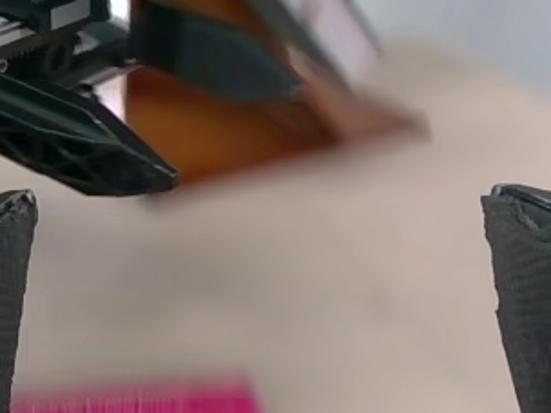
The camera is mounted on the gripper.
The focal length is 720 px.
**Question:** What's the depth to the spot at pixel (526,379) (cm)? No need to be exact.
**Answer:** Around 10 cm

**Question:** Depth reading at the spot at pixel (522,229) (cm)? No need to be exact.
**Answer:** Around 10 cm

**Question:** How far away from the viewer does the spot at pixel (78,49) sit (cm)? No need to be exact.
**Answer:** Around 26 cm

**Question:** At what distance from the camera does the spot at pixel (111,131) appear (cm)? No need to be exact.
**Answer:** Around 21 cm

**Question:** What's the range from the camera to the spot at pixel (4,22) (cm)? No need to be exact.
**Answer:** Around 23 cm

**Question:** dist the spot at pixel (4,22) to the spot at pixel (535,366) (cm)? No need to be exact.
**Answer:** Around 20 cm

**Question:** Give me the depth of the spot at pixel (535,366). Answer in cm. No need to be exact.
**Answer:** Around 9 cm

**Question:** Estimate how far from the lens the spot at pixel (504,256) is. Answer in cm. No need to be exact.
**Answer:** Around 10 cm

